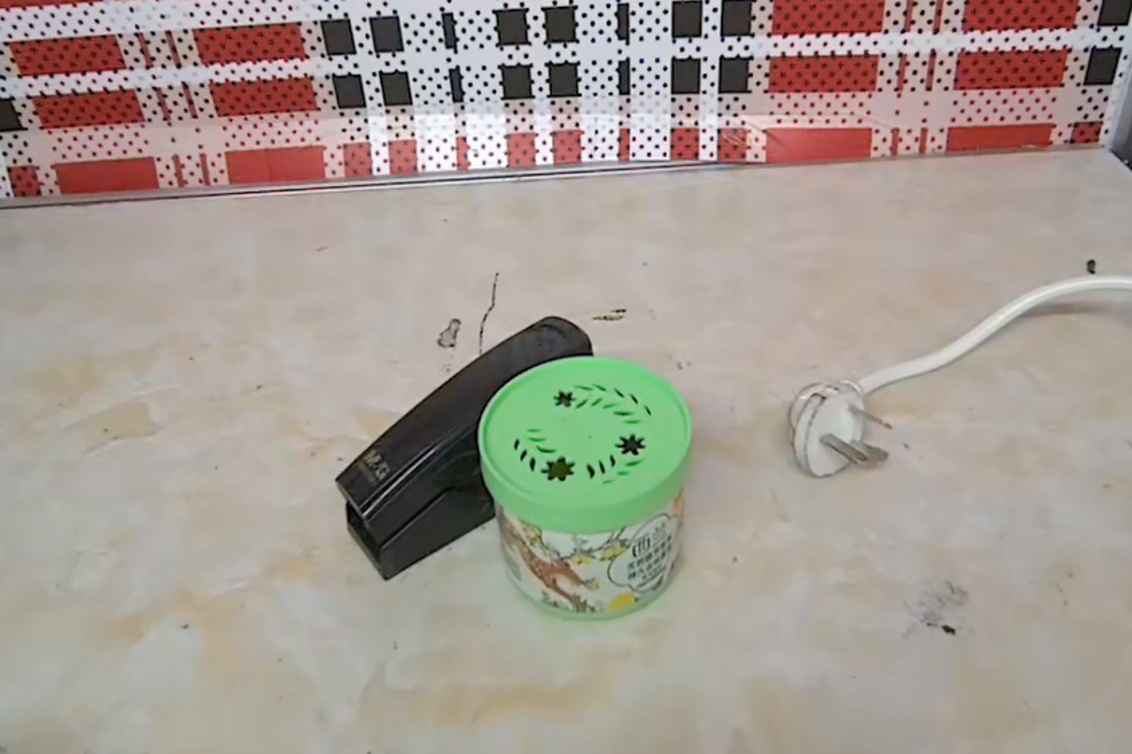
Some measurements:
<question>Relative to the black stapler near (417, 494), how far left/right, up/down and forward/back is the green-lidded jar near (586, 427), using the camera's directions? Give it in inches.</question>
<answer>Right by 2.2 inches, up by 0.9 inches, back by 0.5 inches.</answer>
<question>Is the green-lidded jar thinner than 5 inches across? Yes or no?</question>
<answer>Yes.</answer>
